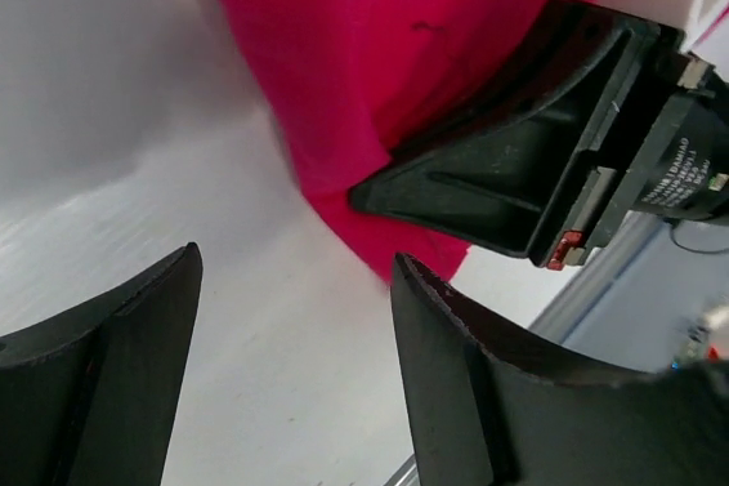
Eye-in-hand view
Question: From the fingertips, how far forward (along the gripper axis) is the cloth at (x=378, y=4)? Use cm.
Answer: 10.3

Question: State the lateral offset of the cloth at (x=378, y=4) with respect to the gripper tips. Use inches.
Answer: 1.1 to the right

